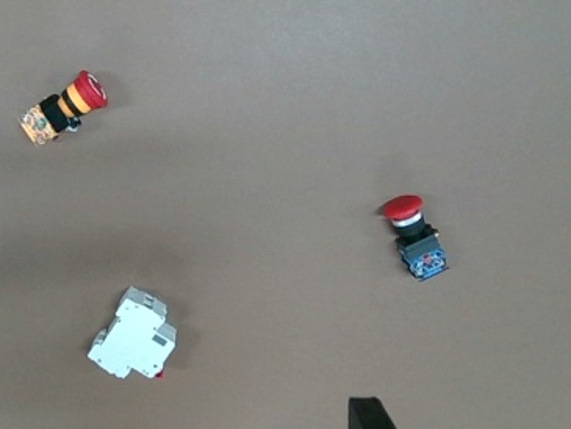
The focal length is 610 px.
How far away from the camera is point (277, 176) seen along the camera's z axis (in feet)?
1.950

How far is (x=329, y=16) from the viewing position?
1.857 feet

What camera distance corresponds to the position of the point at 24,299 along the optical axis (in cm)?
59.0

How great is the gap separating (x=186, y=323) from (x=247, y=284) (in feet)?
0.246

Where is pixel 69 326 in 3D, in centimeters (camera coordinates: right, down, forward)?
(-22.1, 11.5, 60.2)

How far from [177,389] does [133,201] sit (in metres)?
0.206

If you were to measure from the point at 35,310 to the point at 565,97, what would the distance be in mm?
564

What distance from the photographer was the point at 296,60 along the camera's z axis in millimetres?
571

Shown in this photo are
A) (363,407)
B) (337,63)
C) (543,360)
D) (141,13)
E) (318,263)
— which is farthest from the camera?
(543,360)

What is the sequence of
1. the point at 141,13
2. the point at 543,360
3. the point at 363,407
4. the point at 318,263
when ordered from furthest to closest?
1. the point at 543,360
2. the point at 318,263
3. the point at 141,13
4. the point at 363,407

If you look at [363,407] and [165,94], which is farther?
[165,94]

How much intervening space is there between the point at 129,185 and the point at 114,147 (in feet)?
0.128

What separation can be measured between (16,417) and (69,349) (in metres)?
0.098

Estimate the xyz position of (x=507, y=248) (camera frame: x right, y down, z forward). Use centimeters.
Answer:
(22.1, 3.3, 64.2)

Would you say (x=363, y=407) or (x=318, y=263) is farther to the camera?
(x=318, y=263)

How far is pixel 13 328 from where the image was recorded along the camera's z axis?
0.595m

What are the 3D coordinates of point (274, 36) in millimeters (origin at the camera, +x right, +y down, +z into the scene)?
(-11, -166, 564)

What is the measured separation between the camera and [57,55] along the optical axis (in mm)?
540

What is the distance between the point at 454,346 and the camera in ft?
2.167

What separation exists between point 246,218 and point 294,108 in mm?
117

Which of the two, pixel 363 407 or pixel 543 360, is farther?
pixel 543 360

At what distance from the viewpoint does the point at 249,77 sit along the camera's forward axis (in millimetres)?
569

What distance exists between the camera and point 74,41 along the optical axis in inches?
21.25
